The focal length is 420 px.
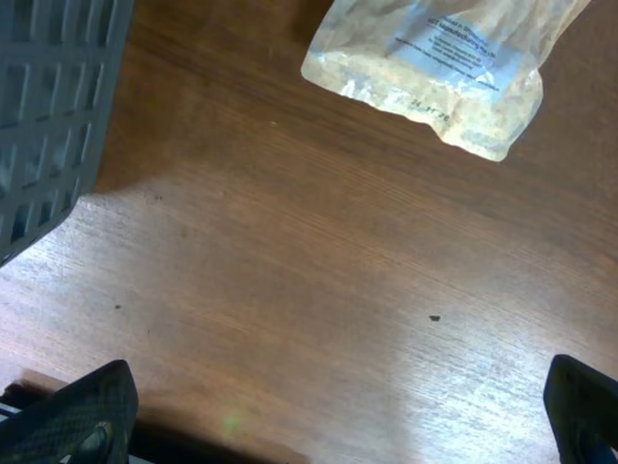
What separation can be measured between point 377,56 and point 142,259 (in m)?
0.236

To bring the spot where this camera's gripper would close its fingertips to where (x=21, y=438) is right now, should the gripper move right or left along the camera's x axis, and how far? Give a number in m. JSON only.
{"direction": "left", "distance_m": 0.051}

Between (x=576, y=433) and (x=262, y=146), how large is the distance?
0.258 meters

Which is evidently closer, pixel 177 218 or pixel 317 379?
pixel 177 218

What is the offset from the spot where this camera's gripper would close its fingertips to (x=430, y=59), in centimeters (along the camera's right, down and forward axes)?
(6.2, -13.2, 13.8)

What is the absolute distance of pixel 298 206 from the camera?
1.024 ft

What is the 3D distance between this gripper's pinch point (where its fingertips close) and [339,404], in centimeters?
30.1

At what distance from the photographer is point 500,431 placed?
360 mm

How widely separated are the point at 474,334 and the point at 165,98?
29.4cm

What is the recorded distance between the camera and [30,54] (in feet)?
0.606

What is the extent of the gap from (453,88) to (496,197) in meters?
0.094

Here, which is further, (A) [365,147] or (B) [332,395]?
(B) [332,395]

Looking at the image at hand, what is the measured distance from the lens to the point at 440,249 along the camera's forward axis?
31.0cm

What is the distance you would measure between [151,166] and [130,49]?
0.260 ft

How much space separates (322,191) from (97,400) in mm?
236

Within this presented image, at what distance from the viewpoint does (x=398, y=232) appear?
310 millimetres

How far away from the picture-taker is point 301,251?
0.324m

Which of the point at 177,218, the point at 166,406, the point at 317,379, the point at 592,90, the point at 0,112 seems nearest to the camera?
the point at 0,112

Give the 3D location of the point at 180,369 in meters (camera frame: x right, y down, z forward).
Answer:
(-0.111, 0.120, 0.376)

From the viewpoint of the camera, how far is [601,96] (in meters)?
0.260

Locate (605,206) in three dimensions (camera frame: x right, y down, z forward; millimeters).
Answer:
(215, -18, 283)

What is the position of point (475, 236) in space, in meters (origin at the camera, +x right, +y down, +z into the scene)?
(0.125, 0.003, 0.303)

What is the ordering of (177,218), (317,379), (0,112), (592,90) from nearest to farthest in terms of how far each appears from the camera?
1. (0,112)
2. (592,90)
3. (177,218)
4. (317,379)

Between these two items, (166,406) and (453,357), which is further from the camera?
(166,406)

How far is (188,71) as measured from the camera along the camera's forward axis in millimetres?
290

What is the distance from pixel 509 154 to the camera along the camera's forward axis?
0.919 feet

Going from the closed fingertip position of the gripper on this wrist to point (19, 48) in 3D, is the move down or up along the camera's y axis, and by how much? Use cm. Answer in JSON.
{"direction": "up", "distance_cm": 10.8}
